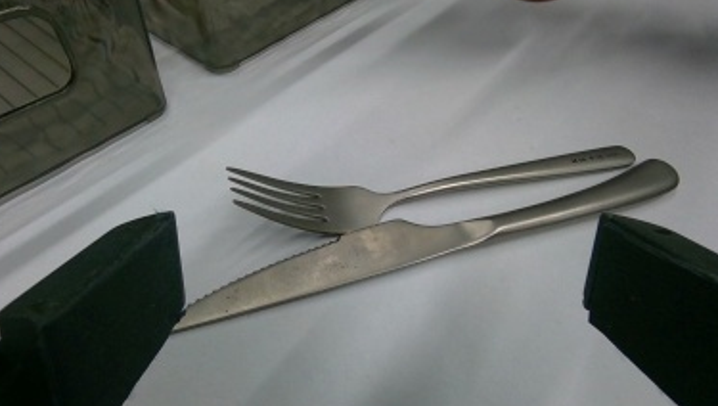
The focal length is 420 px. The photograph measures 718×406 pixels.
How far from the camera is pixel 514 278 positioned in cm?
15.9

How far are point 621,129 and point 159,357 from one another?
240mm

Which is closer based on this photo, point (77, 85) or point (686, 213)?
point (77, 85)

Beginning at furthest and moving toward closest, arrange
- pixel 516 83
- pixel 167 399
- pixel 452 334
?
pixel 516 83
pixel 452 334
pixel 167 399

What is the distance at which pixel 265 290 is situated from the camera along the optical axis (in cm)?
14.5

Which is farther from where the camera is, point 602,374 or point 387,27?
point 387,27

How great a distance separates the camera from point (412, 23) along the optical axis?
273 millimetres

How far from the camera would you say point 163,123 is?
0.630 feet

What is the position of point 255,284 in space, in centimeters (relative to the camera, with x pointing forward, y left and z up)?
(14.5, 3.6, -2.9)

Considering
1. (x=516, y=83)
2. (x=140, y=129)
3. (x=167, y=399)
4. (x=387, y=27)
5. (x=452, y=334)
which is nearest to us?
(x=167, y=399)

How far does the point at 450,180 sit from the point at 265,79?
11.2cm

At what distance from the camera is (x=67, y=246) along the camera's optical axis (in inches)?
5.83

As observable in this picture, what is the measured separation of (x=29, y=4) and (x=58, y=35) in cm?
1.3

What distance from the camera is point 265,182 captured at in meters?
0.160

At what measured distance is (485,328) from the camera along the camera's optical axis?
14.5cm

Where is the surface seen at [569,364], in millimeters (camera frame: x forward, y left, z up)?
(140, -70, -54)

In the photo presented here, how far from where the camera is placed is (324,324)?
14.0 cm

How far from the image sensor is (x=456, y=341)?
0.464 ft

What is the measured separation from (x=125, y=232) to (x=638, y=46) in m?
0.330

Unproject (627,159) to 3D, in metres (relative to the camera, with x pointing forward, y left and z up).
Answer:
(0.203, -0.129, 0.021)

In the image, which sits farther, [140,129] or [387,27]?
[387,27]

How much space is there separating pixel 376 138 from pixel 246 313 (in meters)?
0.102

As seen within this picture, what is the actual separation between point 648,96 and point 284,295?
9.43 inches
